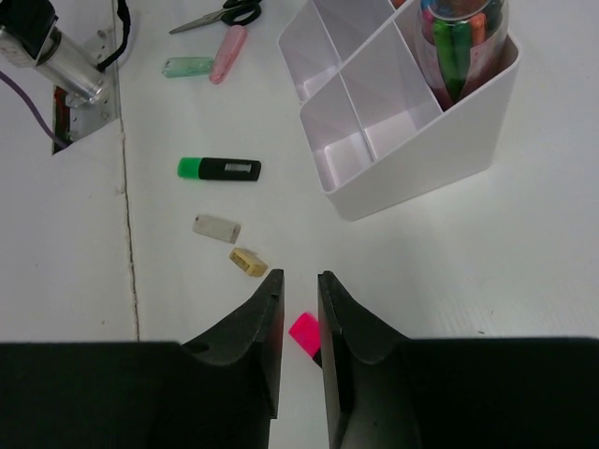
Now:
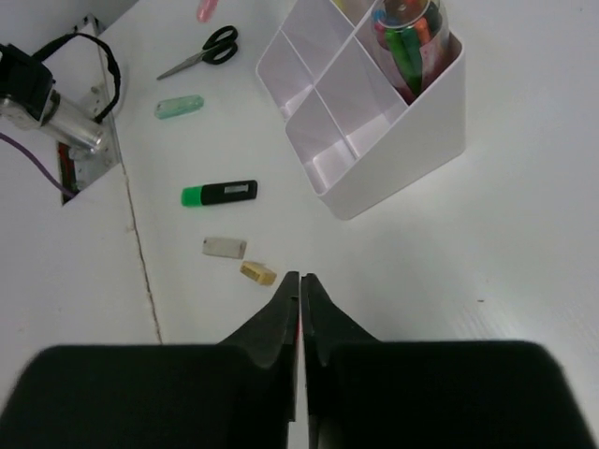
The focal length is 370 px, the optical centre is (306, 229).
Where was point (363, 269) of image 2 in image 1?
[361, 277]
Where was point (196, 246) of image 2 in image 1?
[186, 222]
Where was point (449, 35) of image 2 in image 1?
[506, 38]
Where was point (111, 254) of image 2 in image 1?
[97, 216]
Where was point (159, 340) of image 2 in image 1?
[134, 317]
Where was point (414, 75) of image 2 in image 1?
[456, 78]
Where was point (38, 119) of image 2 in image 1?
[35, 57]
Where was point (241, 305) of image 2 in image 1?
[226, 293]
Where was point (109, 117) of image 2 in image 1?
[114, 66]
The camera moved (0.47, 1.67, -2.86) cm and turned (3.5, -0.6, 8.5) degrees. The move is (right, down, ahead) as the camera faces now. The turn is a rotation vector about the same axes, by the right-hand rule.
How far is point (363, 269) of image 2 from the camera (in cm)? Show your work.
Match in image 1: (361, 277)
Lens distortion: small
With the camera's turn undone = (361, 277) rotated by (-3.5, 0.6, -8.5) degrees = (374, 291)
Parallax in y = 291 - 269 = 22 px
Pixels from centre = 291 - 229 = 62 px
Depth = (focal length * move down - pixels from centre * move ahead) / parallax = (370 * 1.67 - 62 * (-2.86)) / 22 = (617.9 - (-177.32)) / 22 = 795.22 / 22 = 36.1 cm
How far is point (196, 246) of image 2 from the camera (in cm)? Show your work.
Match in image 1: (186, 222)
Lens distortion: small
With the camera's turn undone = (186, 222) rotated by (-3.5, 0.6, -8.5) degrees = (192, 262)
Parallax in y = 262 - 246 = 16 px
Pixels from centre = 262 - 229 = 33 px
Depth = (focal length * move down - pixels from centre * move ahead) / parallax = (370 * 1.67 - 33 * (-2.86)) / 16 = (617.9 - (-94.38)) / 16 = 712.28 / 16 = 44.5 cm
